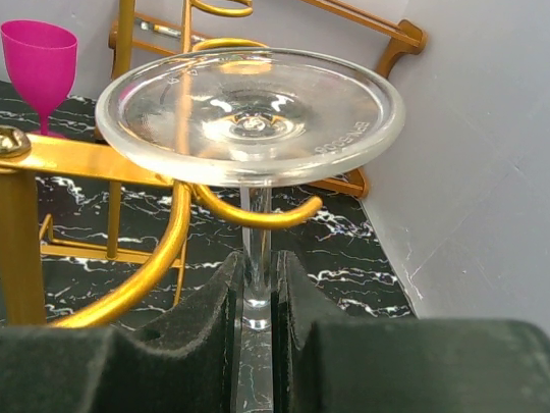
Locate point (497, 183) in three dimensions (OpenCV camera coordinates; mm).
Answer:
(291, -31, 515)

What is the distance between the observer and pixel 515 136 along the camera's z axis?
501mm

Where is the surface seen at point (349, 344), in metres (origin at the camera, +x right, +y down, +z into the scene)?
(0.006, 0.012, 0.034)

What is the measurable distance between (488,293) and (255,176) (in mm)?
521

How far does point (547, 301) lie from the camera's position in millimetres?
429

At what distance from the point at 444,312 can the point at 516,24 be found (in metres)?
0.402

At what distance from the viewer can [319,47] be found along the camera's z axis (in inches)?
30.34

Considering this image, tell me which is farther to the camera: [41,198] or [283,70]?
[41,198]

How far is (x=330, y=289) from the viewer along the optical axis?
1.840 ft

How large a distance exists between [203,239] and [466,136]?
40.6cm

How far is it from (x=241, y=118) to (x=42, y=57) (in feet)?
1.625

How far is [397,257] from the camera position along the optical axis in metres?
0.657

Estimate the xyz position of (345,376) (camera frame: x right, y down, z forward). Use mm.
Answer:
(6, 14, 33)

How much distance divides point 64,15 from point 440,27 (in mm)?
636

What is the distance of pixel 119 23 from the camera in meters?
0.292

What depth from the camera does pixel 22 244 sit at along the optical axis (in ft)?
0.363

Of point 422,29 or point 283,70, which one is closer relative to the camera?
point 283,70

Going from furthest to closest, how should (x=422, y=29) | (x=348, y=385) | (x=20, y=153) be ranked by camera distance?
(x=422, y=29) > (x=20, y=153) > (x=348, y=385)

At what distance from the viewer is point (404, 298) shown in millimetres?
597

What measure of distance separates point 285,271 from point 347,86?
0.177 feet

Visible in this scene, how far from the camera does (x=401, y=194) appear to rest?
27.17 inches

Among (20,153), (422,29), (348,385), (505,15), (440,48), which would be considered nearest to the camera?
(348,385)

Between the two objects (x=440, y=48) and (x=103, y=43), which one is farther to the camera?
(x=103, y=43)
